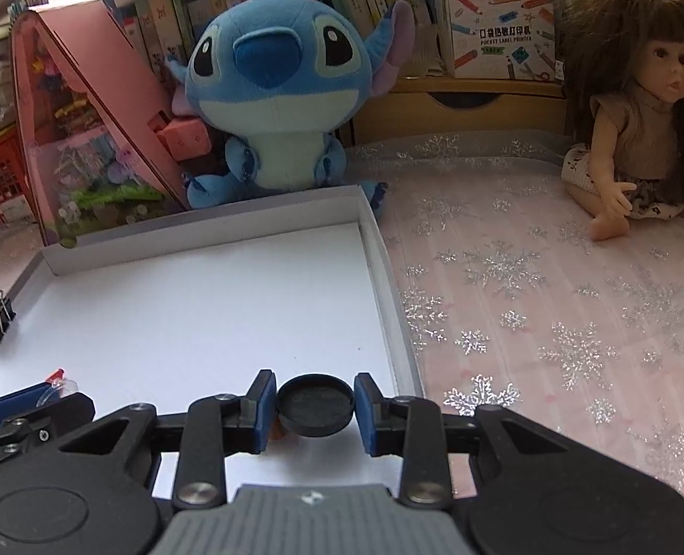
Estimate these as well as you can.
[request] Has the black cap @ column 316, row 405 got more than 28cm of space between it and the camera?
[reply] no
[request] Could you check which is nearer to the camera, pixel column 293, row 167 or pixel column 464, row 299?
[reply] Looks like pixel column 464, row 299.
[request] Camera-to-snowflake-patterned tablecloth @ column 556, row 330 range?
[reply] It's roughly 20.9cm from the lens.
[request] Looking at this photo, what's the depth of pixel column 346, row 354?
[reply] Pixel column 346, row 354 sits about 21.2cm away.
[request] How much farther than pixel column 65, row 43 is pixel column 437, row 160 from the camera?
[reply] 14.9cm.
